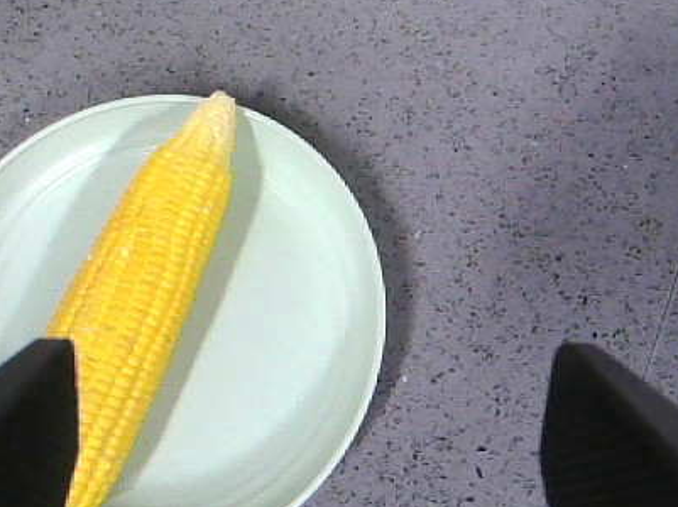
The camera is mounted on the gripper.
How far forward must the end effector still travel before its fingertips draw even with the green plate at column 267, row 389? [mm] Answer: 193 mm
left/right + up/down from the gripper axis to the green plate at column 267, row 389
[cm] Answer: Left 1.9 cm, then down 12.9 cm
